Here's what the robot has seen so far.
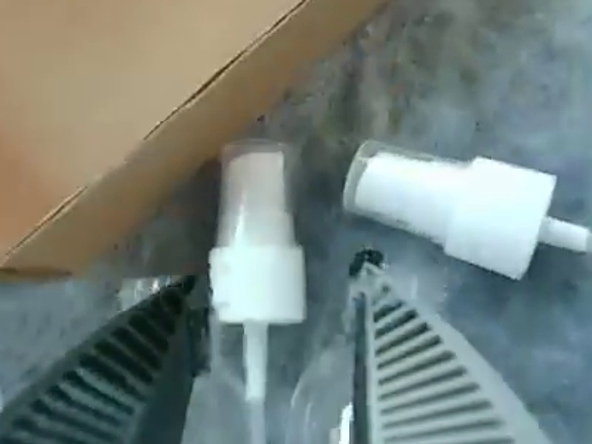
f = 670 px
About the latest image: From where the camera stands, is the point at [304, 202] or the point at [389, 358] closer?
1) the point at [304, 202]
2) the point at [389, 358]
2) the point at [389, 358]
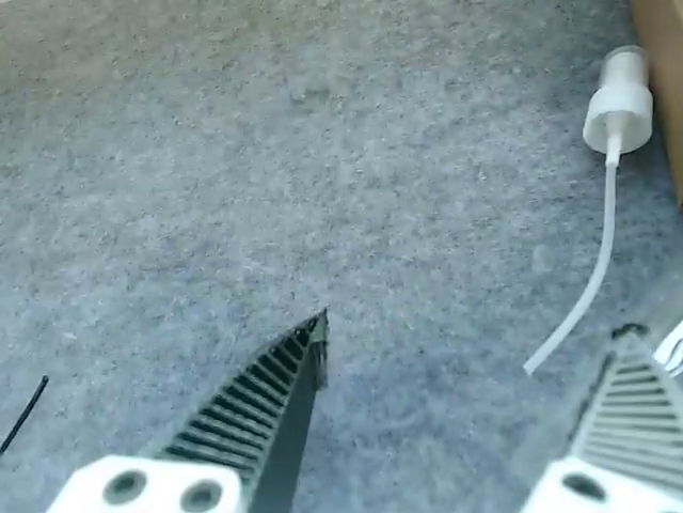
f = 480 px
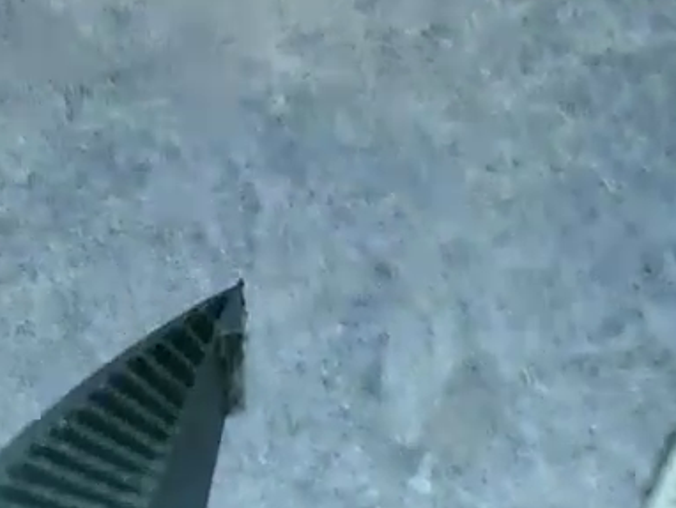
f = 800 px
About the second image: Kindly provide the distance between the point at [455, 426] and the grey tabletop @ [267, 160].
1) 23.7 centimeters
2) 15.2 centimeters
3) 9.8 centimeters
2) 15.2 centimeters
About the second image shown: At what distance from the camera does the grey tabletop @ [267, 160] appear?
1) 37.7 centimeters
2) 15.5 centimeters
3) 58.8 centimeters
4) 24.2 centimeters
4) 24.2 centimeters
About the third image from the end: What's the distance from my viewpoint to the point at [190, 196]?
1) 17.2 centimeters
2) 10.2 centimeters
1) 17.2 centimeters
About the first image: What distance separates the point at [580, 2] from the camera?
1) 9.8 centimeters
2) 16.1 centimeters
2) 16.1 centimeters
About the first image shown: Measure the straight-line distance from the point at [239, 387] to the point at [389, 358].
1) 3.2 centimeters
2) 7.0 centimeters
2) 7.0 centimeters
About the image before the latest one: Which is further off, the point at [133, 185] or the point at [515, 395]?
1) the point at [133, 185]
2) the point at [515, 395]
1) the point at [133, 185]
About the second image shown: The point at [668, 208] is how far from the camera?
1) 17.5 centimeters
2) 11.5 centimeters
1) 17.5 centimeters
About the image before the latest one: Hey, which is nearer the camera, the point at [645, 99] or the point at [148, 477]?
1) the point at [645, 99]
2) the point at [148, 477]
2) the point at [148, 477]
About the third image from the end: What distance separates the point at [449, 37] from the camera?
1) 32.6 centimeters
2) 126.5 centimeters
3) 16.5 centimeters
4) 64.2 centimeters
3) 16.5 centimeters
